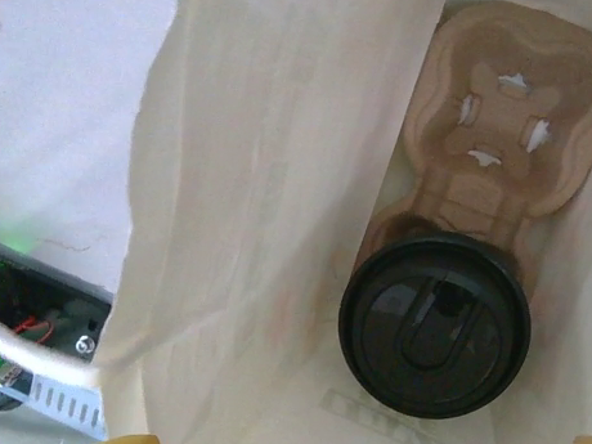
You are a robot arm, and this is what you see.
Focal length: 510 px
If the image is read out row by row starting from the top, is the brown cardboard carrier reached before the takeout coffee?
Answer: Yes.
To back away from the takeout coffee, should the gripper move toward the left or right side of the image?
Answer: Left.
